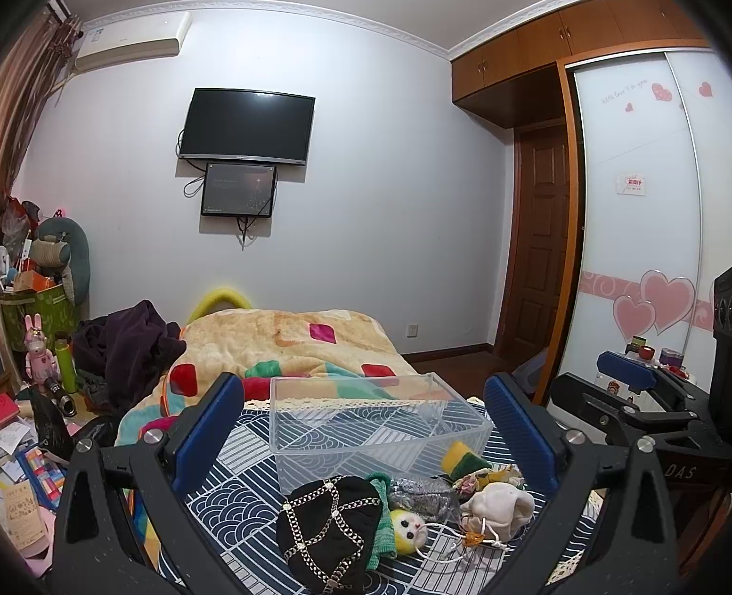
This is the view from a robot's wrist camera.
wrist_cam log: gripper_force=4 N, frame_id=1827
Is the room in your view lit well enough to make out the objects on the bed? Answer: Yes, it's well lit
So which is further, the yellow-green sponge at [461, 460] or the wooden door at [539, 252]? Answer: wooden door
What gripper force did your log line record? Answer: 4 N
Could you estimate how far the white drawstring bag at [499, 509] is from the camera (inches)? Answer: 6.9
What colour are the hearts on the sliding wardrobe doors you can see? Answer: Pink
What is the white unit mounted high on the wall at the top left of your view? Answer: It is a wall-mounted air conditioner.
